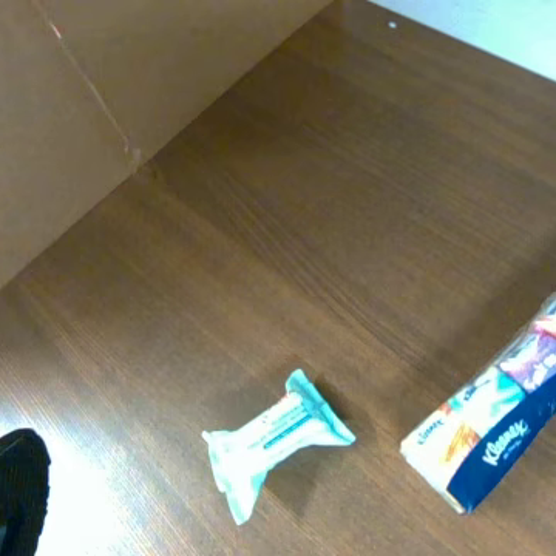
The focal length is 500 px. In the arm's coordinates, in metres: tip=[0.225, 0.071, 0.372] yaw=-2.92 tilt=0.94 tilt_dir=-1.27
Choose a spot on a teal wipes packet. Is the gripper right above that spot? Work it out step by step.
Teal wipes packet: pixel (298, 423)
Spot straight below the gripper: (371, 519)
Gap right in the image ≈ -0.060 m
Gap up in the image ≈ 0.074 m
Image right, in the arm's axes = (cos(yaw), sin(yaw)) = (cos(-2.92), sin(-2.92)) = (-0.976, -0.220)
Image up, in the arm's axes = (-sin(yaw), cos(yaw)) = (0.220, -0.976)
Move = gap right × image right + gap up × image up = -0.060 × (-0.976, -0.220) + 0.074 × (0.220, -0.976) = (0.075, -0.059) m
Target = tip + move = (0.225, 0.071) + (0.075, -0.059) = (0.300, 0.012) m
Length of the move = √(0.075² + (-0.059)²) = 0.095 m
Lined up (within 0.02 m)? 0.095 ≥ 0.02, so no
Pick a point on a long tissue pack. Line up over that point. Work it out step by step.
Long tissue pack: pixel (462, 447)
Spot straight below the gripper: (371, 519)
Gap right in the image ≈ 0.076 m
Gap up in the image ≈ 0.052 m
Image right, in the arm's axes = (cos(yaw), sin(yaw)) = (cos(-2.92), sin(-2.92)) = (-0.976, -0.220)
Image up, in the arm's axes = (-sin(yaw), cos(yaw)) = (0.220, -0.976)
Move = gap right × image right + gap up × image up = 0.076 × (-0.976, -0.220) + 0.052 × (0.220, -0.976) = (-0.063, -0.067) m
Target = tip + move = (0.225, 0.071) + (-0.063, -0.067) = (0.162, 0.004) m
Length of the move = √((-0.063)² + (-0.067)²) = 0.092 m
Lined up before moving (within 0.02 m)? 0.092 ≥ 0.02, so no
